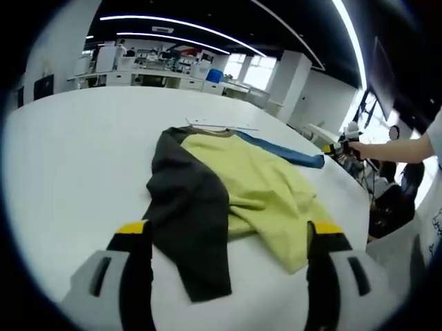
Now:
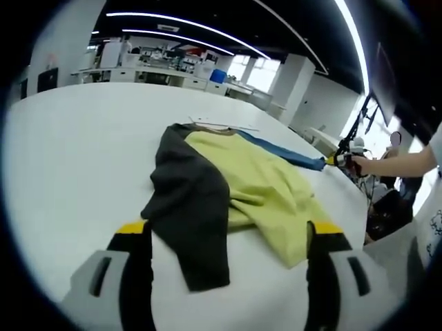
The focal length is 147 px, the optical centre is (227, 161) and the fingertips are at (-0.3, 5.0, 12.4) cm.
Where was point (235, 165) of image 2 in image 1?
[234, 168]
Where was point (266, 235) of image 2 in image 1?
[267, 241]
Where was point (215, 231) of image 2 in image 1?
[215, 240]
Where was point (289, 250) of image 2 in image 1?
[291, 255]
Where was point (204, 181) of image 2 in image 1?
[202, 188]
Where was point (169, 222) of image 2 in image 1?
[168, 232]
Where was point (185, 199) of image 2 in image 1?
[183, 208]
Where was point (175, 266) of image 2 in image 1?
[176, 277]
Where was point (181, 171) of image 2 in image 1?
[179, 178]
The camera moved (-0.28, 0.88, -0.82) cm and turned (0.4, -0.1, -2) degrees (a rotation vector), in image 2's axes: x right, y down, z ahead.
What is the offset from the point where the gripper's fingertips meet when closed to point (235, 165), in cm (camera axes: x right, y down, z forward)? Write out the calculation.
Match in image 1: (234, 168)
Lens distortion: small
Without the rotation = (234, 168) rotated by (-0.4, 0.1, 2) degrees = (234, 169)
Shift in y = 169 - 165 = 4 px, too small to triangulate
Depth by eye ~ 29.7 cm
Right of the camera ~ 1.7 cm
Down from the camera ~ 0.6 cm
Offset = (right, down, depth) - fingertips = (1.7, 0.6, 29.7) - (-0.3, 5.0, 12.4) = (2.0, -4.4, 17.3) cm
Would the fingertips close on that exact spot? no
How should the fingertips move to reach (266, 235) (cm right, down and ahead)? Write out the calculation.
Match in image 1: (267, 241)
Lens distortion: too large to triangulate
Depth by eye ~ 17.3 cm
Right of the camera ~ 5.2 cm
Down from the camera ~ 9.8 cm
Offset = (right, down, depth) - fingertips = (5.2, 9.8, 17.3) - (-0.3, 5.0, 12.4) = (5.5, 4.8, 4.9) cm
Would the fingertips close on that exact spot? no
